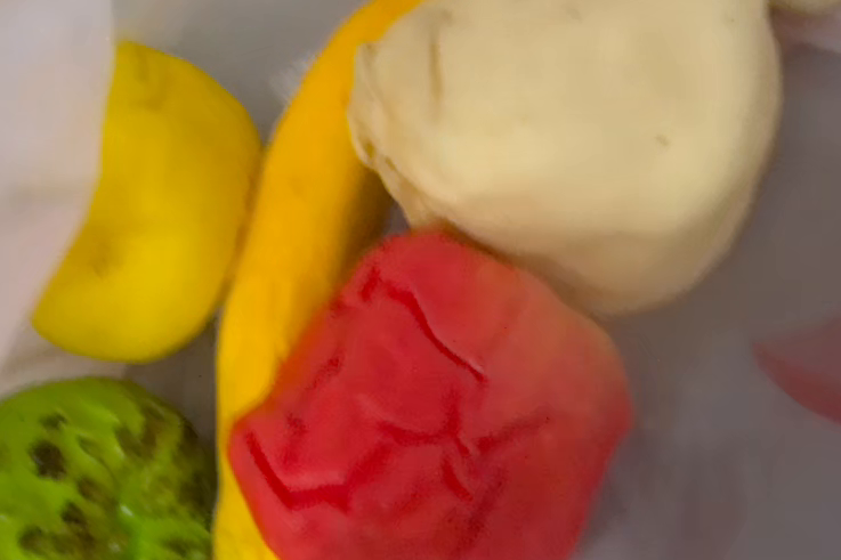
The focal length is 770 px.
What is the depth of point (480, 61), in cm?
12.9
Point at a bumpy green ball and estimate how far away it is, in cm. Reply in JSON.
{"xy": [55, 529], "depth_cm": 16.3}
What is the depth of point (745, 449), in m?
0.16
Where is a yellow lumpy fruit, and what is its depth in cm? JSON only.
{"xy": [150, 202], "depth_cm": 16.7}
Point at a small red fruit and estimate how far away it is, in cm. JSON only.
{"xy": [429, 432], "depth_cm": 12.7}
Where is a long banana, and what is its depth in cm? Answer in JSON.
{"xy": [298, 267], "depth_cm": 17.6}
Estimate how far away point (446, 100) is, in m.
0.13
